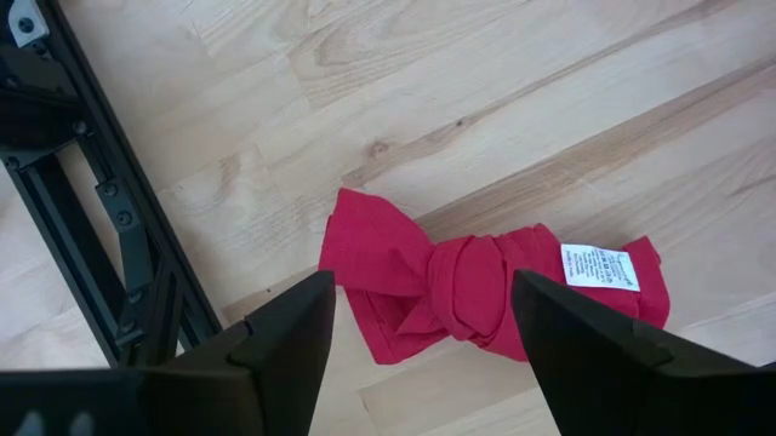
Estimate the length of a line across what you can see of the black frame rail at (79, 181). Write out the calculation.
Real size: about 7.7 cm
Edge pixels: (28, 208), (133, 155)
Size in the image = sqrt((133 - 28)^2 + (208 - 155)^2) = 118 px
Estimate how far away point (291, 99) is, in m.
0.264
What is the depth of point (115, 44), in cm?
26.9
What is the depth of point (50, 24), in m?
0.251
